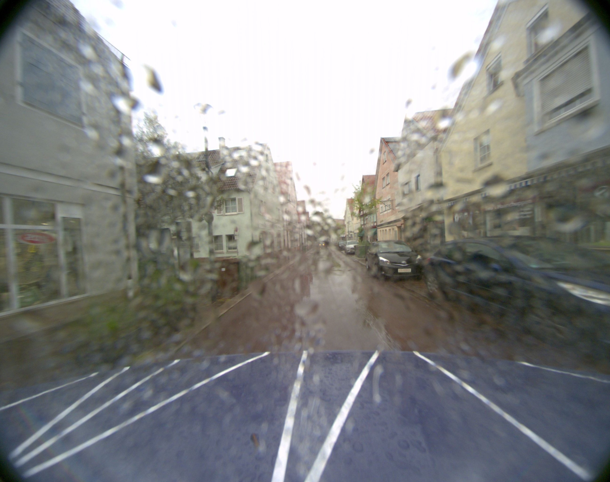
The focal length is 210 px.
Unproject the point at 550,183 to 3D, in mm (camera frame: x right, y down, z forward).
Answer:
(7385, -1814, 6484)

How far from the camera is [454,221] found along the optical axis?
12026mm

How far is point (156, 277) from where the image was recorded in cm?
966

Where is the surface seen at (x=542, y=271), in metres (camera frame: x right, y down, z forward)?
(4.58, 0.56, 4.16)

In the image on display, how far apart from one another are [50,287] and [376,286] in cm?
952

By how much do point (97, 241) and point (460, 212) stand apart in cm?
1494

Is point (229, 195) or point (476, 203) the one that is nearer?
point (476, 203)

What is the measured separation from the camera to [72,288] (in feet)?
16.7

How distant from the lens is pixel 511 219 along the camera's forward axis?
27.4 ft

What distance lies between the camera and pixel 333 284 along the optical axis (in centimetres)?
835

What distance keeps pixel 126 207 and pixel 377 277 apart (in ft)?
30.1

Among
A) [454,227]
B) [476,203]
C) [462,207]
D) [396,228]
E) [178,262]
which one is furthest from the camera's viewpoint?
[396,228]

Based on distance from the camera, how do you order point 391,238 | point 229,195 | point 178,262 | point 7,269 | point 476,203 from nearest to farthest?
1. point 7,269
2. point 178,262
3. point 476,203
4. point 229,195
5. point 391,238

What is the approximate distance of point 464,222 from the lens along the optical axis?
37.8 ft

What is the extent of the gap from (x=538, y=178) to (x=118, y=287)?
12.7 metres

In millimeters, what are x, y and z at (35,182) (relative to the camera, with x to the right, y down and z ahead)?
(-5308, -1186, 4205)

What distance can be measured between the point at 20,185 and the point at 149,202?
15.1 feet

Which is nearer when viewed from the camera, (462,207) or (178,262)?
(178,262)

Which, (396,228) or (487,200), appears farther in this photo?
(396,228)

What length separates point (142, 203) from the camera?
8294mm

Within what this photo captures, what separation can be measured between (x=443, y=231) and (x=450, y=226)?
54.3 inches

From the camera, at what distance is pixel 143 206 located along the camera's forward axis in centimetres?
876

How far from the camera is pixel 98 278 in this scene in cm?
523
